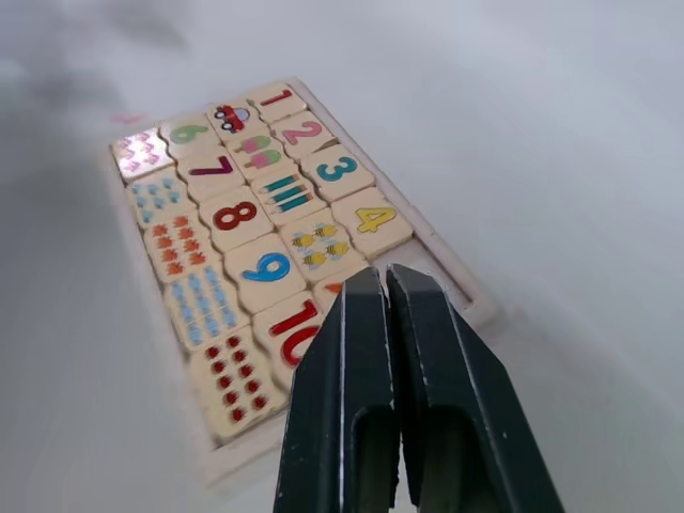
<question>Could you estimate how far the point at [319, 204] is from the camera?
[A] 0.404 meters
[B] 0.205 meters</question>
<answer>B</answer>
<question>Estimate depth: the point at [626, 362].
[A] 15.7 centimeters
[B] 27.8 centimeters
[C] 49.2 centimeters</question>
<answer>A</answer>
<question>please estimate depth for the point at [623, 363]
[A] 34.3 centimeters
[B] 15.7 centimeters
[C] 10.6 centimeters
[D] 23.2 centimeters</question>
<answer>B</answer>
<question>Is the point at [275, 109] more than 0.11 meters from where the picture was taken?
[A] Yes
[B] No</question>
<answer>A</answer>
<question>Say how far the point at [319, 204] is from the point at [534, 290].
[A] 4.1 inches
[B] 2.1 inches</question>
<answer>A</answer>
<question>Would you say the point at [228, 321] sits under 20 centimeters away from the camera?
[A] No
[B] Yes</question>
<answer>B</answer>
